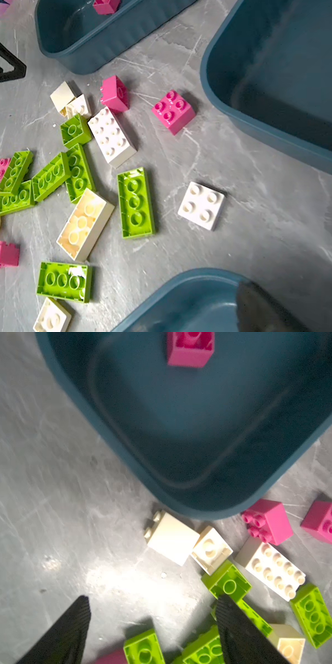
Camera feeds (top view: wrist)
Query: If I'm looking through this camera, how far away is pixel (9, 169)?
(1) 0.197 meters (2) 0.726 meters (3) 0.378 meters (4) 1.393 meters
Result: (3) 0.378 meters
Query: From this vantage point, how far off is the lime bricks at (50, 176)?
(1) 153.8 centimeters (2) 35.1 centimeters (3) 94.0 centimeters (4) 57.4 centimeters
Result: (2) 35.1 centimeters
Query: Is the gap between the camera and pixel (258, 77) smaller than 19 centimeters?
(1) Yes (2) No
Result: (2) No
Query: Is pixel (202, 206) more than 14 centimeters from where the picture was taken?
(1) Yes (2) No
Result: (1) Yes
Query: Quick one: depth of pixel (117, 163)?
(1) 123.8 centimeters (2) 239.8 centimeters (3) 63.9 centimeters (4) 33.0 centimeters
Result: (4) 33.0 centimeters
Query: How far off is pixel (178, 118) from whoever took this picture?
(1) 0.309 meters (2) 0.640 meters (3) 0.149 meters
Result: (1) 0.309 meters
